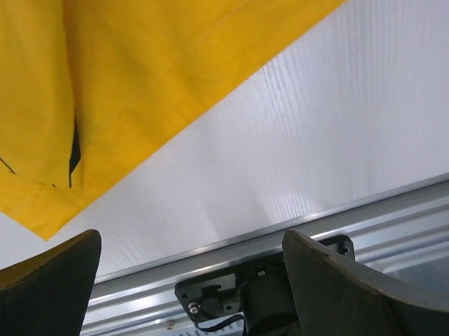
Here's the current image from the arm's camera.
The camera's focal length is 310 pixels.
Would you need to slide right to line up with the yellow cloth at (x=129, y=70)? Answer in JSON.
=> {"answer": false}
How far is the yellow cloth at (x=129, y=70) in front of your fingers, counting only the direction they point? Use inches. A rough figure will do. Answer in JSON.
=> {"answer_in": 5}
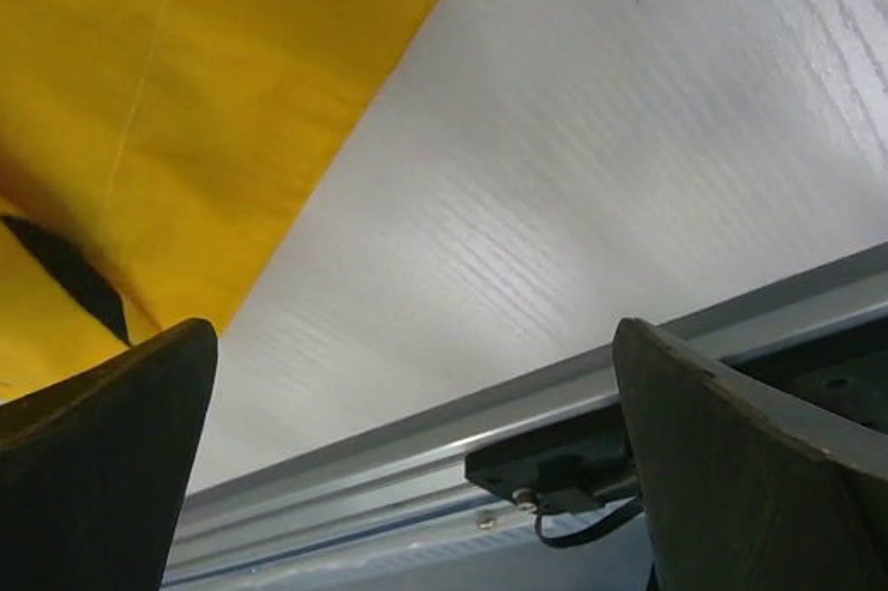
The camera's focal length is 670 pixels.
Would you need to slide right to line up with the yellow cloth at (x=146, y=19)? Answer in JSON.
=> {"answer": false}
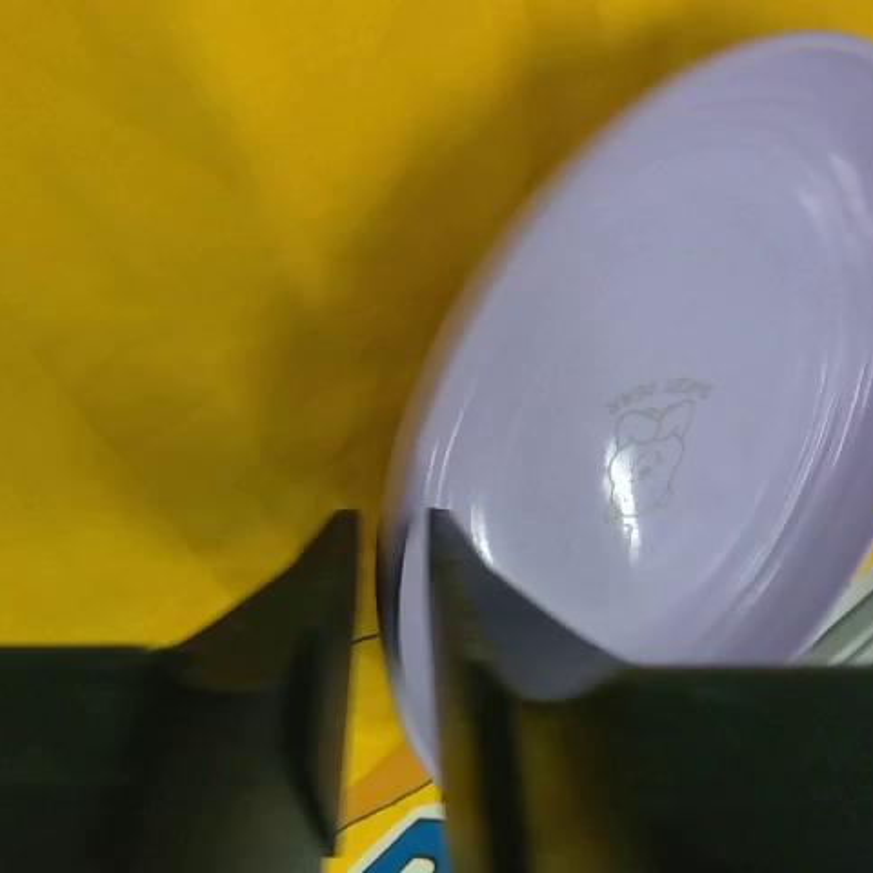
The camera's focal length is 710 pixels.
Would you need to slide right to line up with the cloth at (x=135, y=255)? Answer in JSON.
=> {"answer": false}
